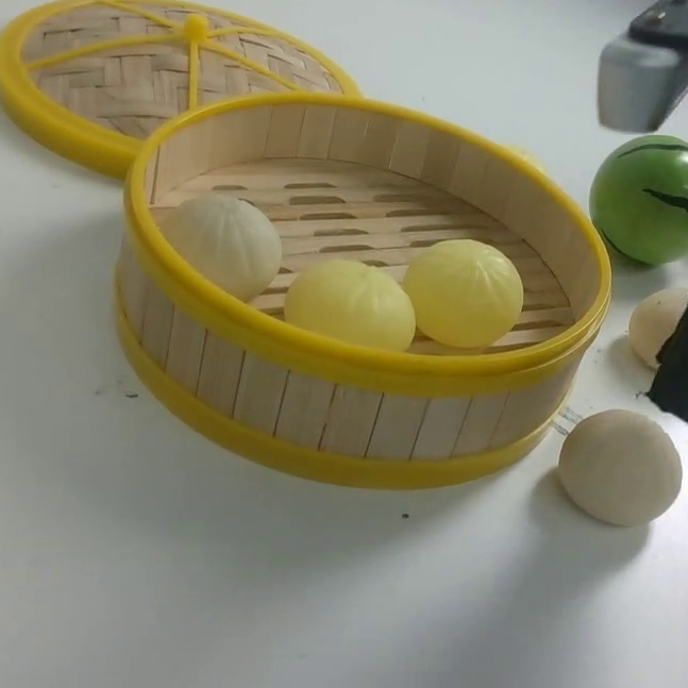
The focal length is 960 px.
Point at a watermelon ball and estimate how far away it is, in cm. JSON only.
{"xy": [652, 191], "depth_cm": 54.3}
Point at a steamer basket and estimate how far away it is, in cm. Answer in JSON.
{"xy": [373, 181], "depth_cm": 53.0}
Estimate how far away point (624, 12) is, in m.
1.020
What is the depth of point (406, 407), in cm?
36.2
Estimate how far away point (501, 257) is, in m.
0.432
